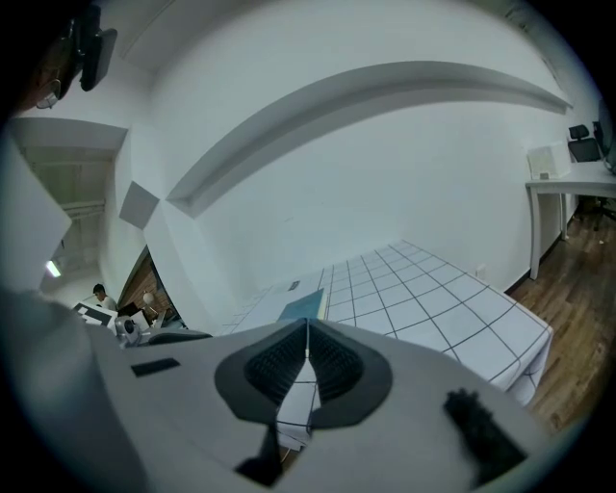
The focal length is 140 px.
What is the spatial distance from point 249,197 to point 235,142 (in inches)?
10.72

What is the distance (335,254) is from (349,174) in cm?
36.3

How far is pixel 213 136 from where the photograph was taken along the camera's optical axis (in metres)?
0.482

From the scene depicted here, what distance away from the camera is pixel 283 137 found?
0.582 metres

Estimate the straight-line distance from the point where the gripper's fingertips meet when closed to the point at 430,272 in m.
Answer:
0.375

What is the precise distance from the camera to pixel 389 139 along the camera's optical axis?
50.6cm

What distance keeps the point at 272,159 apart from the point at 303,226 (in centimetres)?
35.4

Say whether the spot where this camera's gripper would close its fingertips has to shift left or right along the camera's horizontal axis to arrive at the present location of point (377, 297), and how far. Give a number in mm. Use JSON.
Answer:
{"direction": "right", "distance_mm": 175}

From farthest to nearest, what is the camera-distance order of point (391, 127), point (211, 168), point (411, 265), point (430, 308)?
1. point (211, 168)
2. point (391, 127)
3. point (411, 265)
4. point (430, 308)

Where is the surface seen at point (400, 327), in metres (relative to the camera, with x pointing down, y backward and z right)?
(0.145, -0.212, 0.162)

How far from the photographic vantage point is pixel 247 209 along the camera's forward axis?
2.277ft

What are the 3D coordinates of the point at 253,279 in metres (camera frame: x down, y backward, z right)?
(0.193, -0.785, -0.317)

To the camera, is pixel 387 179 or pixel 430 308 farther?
pixel 387 179

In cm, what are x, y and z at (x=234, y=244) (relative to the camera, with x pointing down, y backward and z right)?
(-0.9, -75.6, -41.7)

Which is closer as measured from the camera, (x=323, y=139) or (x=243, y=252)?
(x=323, y=139)

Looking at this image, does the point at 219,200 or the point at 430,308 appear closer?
the point at 430,308

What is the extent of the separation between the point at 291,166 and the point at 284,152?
76 millimetres

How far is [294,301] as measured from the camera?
1.568 ft

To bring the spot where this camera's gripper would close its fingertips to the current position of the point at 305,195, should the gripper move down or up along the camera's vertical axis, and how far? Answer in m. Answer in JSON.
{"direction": "up", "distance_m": 0.277}

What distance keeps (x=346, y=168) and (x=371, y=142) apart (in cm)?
16.0

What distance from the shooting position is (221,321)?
719mm

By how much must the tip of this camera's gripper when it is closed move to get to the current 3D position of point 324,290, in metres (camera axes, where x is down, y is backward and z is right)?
(0.096, -0.365, 0.059)

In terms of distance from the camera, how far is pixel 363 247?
0.640m

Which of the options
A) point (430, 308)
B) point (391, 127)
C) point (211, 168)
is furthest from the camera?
point (211, 168)

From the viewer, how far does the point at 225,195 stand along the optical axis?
2.291 feet

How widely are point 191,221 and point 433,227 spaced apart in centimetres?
132.4

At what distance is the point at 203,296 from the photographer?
0.679 metres
